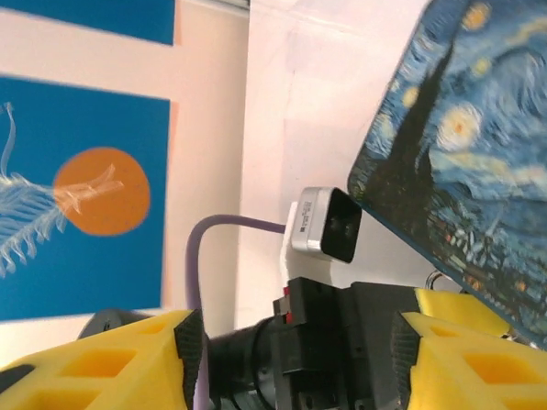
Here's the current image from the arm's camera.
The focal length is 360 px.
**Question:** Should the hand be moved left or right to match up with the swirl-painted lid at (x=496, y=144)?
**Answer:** right

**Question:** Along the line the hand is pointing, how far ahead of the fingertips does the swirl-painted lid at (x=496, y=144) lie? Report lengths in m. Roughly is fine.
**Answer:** 0.08

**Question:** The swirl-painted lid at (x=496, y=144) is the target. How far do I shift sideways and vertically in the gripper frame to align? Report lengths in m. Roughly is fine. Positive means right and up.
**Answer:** (0.09, 0.02)

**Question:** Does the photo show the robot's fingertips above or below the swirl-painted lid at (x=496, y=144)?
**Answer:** below

